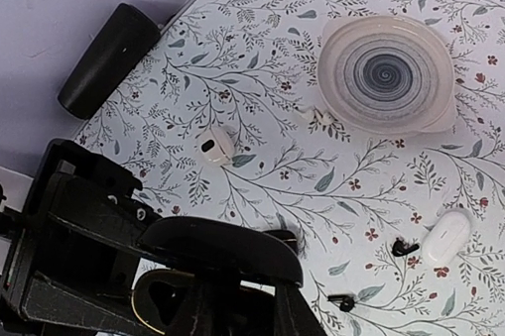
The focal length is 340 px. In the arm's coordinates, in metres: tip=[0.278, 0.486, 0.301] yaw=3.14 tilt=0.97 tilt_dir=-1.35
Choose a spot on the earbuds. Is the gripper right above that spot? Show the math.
Earbuds: at (403, 248)
Going straight down, the gripper lands at: (243, 294)
Offset right in the picture ≈ 0.089 m
Offset up in the picture ≈ 0.028 m
Picture right, in the arm's axes = (cos(yaw), sin(yaw)) = (cos(3.14), sin(3.14)) = (-1.000, 0.002)
Picture up, in the arm's axes = (-sin(yaw), cos(yaw)) = (-0.002, -1.000)
Move = offset right × picture right + offset up × picture up = 0.089 × (-1.000, 0.002) + 0.028 × (-0.002, -1.000) = (-0.089, -0.028) m
Target = tip + move = (0.278, 0.486) + (-0.089, -0.028) = (0.189, 0.458) m
Distance to move = √((-0.089)² + (-0.028)²) = 0.093 m
Lined up (within 0.02 m)? 0.093 ≥ 0.02, so no
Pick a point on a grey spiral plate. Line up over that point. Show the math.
Grey spiral plate: at (386, 75)
Going straight down, the gripper lands at: (243, 294)
Offset right in the picture ≈ 0.112 m
Offset up in the picture ≈ 0.245 m
Picture right, in the arm's axes = (cos(yaw), sin(yaw)) = (cos(3.14), sin(3.14)) = (-1.000, 0.002)
Picture up, in the arm's axes = (-sin(yaw), cos(yaw)) = (-0.002, -1.000)
Move = offset right × picture right + offset up × picture up = 0.112 × (-1.000, 0.002) + 0.245 × (-0.002, -1.000) = (-0.112, -0.245) m
Target = tip + move = (0.278, 0.486) + (-0.112, -0.245) = (0.166, 0.241) m
Distance to move = √((-0.112)² + (-0.245)²) = 0.269 m
Already lined up (within 0.02 m)? 0.269 ≥ 0.02, so no
